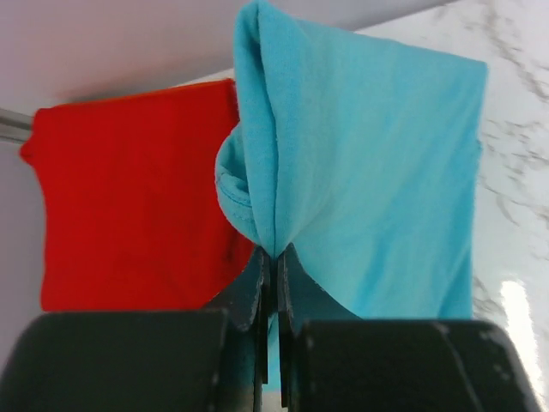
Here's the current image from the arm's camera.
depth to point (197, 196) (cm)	29
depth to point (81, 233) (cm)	34
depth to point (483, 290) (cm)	27
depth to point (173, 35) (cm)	29
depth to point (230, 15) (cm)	27
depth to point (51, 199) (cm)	36
